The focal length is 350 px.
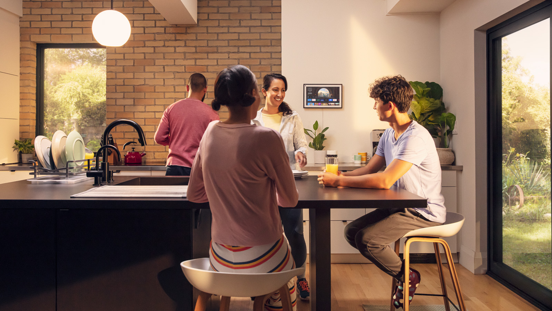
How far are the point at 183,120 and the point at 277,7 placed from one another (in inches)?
84.1

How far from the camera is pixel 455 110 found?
329cm

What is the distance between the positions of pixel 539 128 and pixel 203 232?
7.52ft

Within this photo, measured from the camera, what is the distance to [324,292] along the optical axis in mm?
1510

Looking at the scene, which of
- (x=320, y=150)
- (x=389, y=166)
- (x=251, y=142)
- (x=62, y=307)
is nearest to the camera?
(x=251, y=142)

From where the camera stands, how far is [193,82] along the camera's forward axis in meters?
2.49

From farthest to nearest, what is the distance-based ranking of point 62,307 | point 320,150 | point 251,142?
point 320,150, point 62,307, point 251,142

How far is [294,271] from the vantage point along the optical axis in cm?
123

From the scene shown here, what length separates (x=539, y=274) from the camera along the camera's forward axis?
241 cm

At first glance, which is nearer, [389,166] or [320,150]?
[389,166]

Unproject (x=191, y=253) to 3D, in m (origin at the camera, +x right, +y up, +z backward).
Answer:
(-0.35, -0.41, -1.46)

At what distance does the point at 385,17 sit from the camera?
368 centimetres

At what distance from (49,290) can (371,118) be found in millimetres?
3120

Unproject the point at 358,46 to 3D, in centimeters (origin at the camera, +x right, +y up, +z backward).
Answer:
(86, 113, -369)

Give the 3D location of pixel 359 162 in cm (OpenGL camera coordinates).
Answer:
(84, -7, -357)

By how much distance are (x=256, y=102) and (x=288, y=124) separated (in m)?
1.33

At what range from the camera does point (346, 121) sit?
3.72m

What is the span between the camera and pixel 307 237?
10.6 feet

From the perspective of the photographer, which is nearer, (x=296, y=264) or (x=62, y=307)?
(x=62, y=307)

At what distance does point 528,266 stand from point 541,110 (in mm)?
1098

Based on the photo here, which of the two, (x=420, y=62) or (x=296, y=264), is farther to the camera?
(x=420, y=62)

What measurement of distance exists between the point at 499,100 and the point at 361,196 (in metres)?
2.06

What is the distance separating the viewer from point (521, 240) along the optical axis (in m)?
2.59
